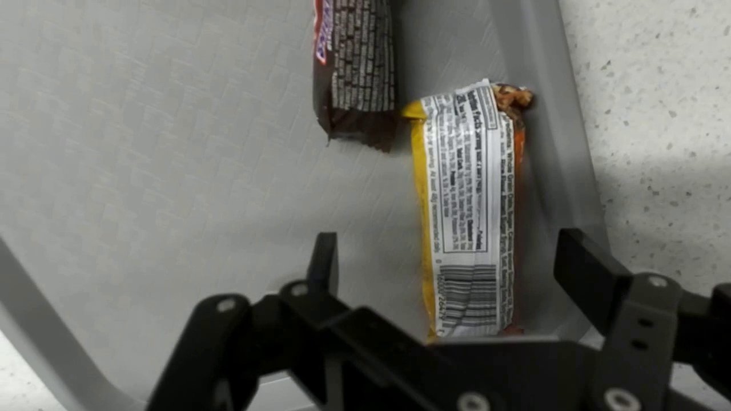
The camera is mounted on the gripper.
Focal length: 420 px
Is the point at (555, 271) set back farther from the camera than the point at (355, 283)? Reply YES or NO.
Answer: NO
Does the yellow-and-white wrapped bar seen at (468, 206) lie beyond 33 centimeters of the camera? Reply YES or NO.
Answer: NO
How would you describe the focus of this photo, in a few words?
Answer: Slightly soft, small print blurry
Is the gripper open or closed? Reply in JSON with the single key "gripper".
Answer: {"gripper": "open"}
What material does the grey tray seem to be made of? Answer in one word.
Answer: Plastic
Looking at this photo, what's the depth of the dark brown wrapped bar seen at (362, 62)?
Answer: 14.6 centimeters
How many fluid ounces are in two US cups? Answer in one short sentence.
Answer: Two US cups contain 16 fluid ounces.
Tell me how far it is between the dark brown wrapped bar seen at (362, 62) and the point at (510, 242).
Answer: 9.1 centimeters
